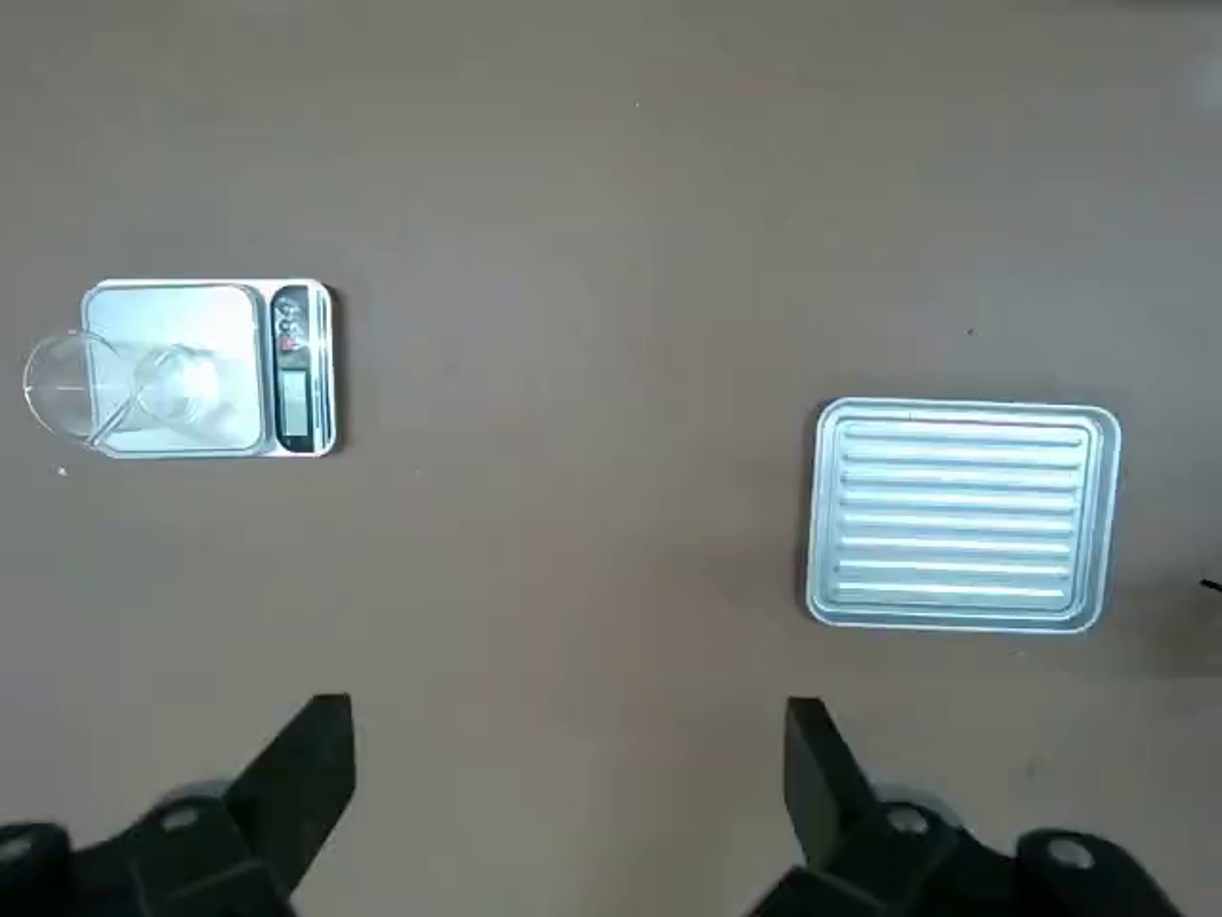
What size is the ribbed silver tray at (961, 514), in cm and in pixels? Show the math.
Real size ≈ 25.9 cm
Edges: (812, 510), (1111, 521)
Size in the image = √((1111 − 812)² + (521 − 510)²) = 299 px
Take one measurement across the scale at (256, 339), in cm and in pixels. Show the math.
Real size ≈ 14.7 cm
Edges: (209, 279), (209, 455)
Size in the image = 455 − 279 = 176 px
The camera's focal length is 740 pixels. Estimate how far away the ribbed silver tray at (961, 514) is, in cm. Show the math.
Depth = focal length × real size ÷ size in the image = 740 × 25.9 ÷ 299 = 64.1 cm
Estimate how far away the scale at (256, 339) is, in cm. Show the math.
Depth = focal length × real size ÷ size in the image = 740 × 14.7 ÷ 176 = 61.8 cm
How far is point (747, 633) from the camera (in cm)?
65.7
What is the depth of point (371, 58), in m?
0.606
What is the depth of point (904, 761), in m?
0.669
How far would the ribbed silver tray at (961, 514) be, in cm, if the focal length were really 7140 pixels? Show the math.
Depth = focal length × real size ÷ size in the image = 7140 × 25.9 ÷ 299 = 618.5 cm
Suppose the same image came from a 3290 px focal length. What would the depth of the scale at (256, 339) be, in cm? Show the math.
Depth = focal length × real size ÷ size in the image = 3290 × 14.7 ÷ 176 = 274.8 cm
